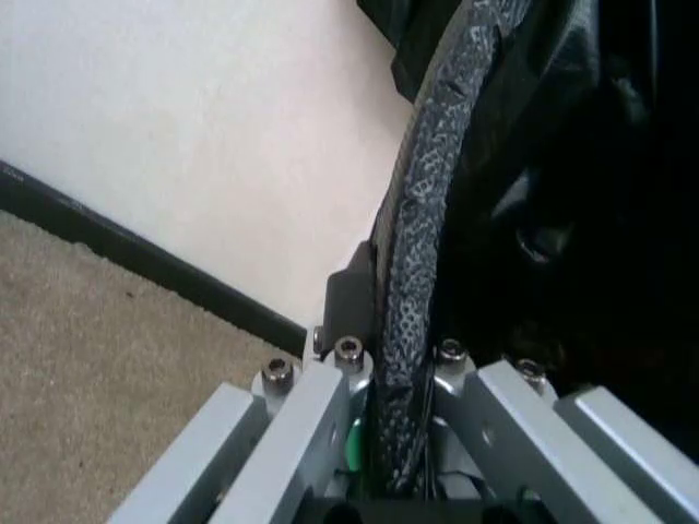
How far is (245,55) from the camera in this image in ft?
1.23

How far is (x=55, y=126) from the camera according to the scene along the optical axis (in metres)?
0.39

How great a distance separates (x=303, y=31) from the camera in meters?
0.37

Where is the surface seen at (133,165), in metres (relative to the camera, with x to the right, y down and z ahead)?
(-0.264, -0.094, 0.425)

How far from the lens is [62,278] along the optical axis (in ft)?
1.42

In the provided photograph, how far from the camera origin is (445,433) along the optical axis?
0.09 metres

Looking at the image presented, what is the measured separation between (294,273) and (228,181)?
148mm

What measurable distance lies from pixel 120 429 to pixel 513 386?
456 mm

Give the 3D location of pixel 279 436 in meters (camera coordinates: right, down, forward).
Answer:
(-0.014, 0.025, 0.069)

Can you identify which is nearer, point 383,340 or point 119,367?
point 383,340

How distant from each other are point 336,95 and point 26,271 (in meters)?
0.40

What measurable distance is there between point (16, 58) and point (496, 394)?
0.50 meters

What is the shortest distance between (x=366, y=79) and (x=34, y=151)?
39.1 cm

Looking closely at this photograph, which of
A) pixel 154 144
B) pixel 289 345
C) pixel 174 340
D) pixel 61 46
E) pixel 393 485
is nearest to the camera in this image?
pixel 393 485

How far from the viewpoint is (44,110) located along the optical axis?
0.38 m

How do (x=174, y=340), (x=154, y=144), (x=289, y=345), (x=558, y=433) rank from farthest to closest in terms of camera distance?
(x=289, y=345) > (x=174, y=340) > (x=154, y=144) > (x=558, y=433)

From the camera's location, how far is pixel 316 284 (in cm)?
56.4

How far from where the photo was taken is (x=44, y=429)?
0.35m

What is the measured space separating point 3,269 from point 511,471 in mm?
538

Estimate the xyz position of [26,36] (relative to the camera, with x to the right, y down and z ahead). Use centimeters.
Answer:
(-32.0, -17.2, 34.3)

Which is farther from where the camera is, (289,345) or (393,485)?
(289,345)

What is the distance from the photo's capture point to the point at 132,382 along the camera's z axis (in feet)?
1.42

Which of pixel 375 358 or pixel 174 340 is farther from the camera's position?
pixel 174 340
